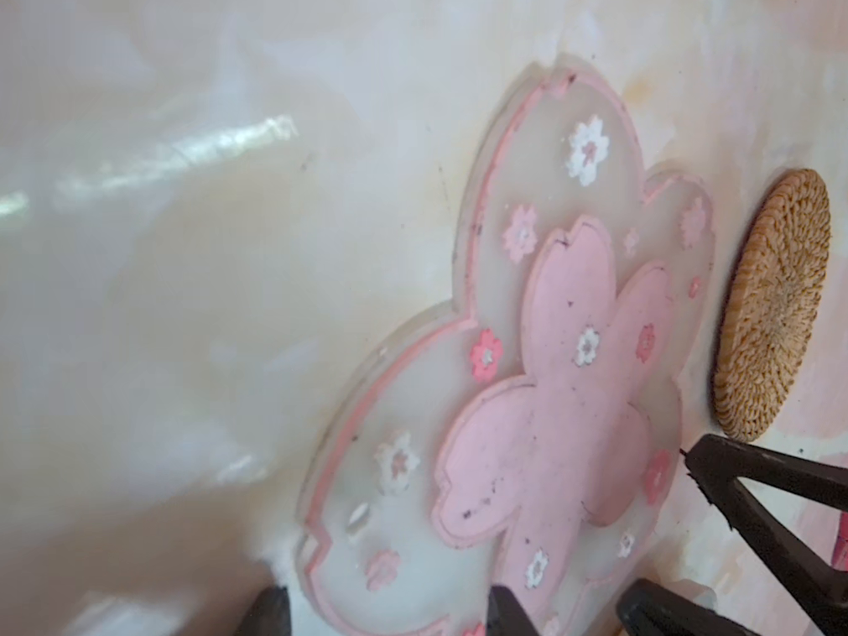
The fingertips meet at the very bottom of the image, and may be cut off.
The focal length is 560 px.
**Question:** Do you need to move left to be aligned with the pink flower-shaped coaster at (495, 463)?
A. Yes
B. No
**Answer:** B. No

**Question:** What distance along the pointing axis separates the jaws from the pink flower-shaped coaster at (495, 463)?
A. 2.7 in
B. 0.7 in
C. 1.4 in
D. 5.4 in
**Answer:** C. 1.4 in

